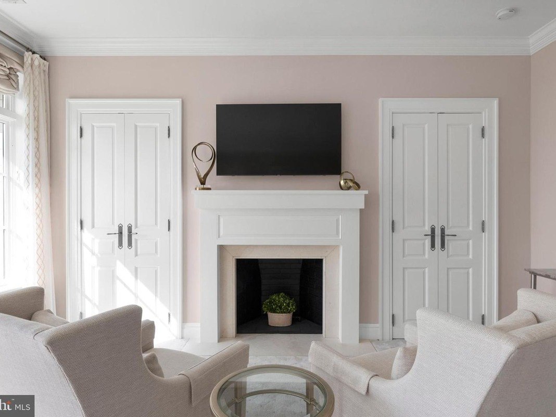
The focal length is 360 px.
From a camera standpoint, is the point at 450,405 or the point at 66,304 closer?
the point at 450,405

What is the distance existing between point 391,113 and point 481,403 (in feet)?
8.95

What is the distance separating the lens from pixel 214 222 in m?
3.28

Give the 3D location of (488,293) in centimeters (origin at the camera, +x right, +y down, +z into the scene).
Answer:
(198, 80, 341)

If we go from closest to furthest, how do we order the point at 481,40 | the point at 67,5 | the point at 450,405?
the point at 450,405 < the point at 67,5 < the point at 481,40

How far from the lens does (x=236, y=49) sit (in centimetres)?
341

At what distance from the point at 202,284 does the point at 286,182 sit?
122 centimetres

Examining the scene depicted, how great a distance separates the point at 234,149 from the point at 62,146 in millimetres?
1632

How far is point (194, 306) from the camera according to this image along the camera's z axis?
137 inches

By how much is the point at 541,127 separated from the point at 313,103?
2.07m

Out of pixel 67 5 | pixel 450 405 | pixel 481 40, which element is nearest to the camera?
pixel 450 405

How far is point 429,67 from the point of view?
3.41m

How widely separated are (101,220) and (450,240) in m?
3.29

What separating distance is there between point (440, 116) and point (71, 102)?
11.4 feet

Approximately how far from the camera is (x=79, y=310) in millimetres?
3459

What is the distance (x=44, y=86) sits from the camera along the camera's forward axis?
11.0 ft

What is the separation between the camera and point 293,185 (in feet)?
11.3

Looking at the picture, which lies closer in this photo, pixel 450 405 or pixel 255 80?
pixel 450 405

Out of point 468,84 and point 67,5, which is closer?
point 67,5

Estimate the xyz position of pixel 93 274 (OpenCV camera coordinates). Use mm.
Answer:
(-1745, 622, 3450)

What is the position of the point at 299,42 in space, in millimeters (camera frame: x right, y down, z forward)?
(196, -1544, 3376)

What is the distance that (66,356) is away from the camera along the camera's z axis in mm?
1126

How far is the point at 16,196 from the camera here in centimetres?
328
